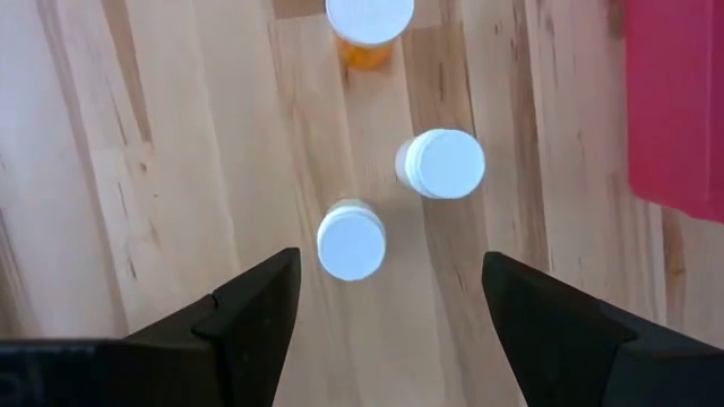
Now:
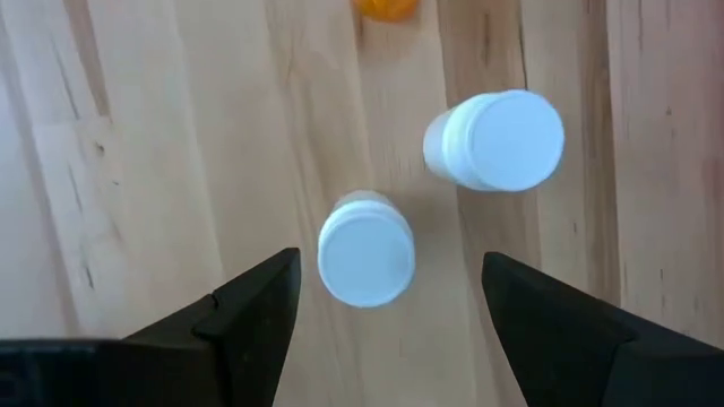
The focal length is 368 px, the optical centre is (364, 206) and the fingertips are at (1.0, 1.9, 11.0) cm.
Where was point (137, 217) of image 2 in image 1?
[171, 222]
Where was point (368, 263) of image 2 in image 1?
[353, 251]
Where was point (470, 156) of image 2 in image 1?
[421, 175]
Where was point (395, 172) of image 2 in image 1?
[374, 184]
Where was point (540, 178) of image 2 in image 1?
[469, 188]
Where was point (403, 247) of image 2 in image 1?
[377, 238]
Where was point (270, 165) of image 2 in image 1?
[277, 179]
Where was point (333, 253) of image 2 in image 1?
[329, 244]
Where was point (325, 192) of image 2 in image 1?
[320, 200]
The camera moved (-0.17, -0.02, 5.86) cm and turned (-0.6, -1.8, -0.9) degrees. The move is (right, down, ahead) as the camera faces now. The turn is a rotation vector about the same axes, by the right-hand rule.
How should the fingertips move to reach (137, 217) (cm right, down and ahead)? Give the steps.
In image 1: (171, 222)
Lens distortion: small
Corrected for the turn = (171, 222) rotated by (0.6, 1.8, 0.9) degrees = (185, 215)
Shift in x = 185 - 137 = 48 px
Pixels from centre = 185 - 364 = -179 px
Depth = (focal length × move right - pixels from centre × move ahead) / shift = (368 × (-0.17) - (-179) × 5.86) / 48 = (-62.56 - (-1048.94)) / 48 = 986.38 / 48 = 20.5 cm
Right of the camera ≈ -12.8 cm
Down from the camera ≈ 0.6 cm
From the fingertips = (right, down, depth) - fingertips = (-12.8, 0.6, 20.5) - (1.0, 1.9, 11.0) = (-13.8, -1.3, 9.5) cm
Between the fingers? no
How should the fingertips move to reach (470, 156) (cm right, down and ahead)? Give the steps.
In image 1: (421, 175)
Lens distortion: small
Corrected for the turn = (421, 175) rotated by (0.6, 1.8, 0.9) degrees = (433, 172)
Shift in x = 433 - 470 = -37 px
Pixels from centre = 433 - 364 = 69 px
Depth = (focal length × move right - pixels from centre × move ahead) / shift = (368 × (-0.17) - 69 × 5.86) / (-37) = (-62.56 - 404.34) / (-37) = -466.9 / (-37) = 12.6 cm
Right of the camera = (x - centre x) × depth / focal length = (470 - 364) × 12.6 / 368 = 3.6 cm
Down from the camera = (y - centre y) × depth / focal length = (156 - 206) × 12.6 / 368 = -1.7 cm
From the fingertips = (right, down, depth) - fingertips = (3.6, -1.7, 12.6) - (1.0, 1.9, 11.0) = (2.6, -3.6, 1.6) cm
Between the fingers? no
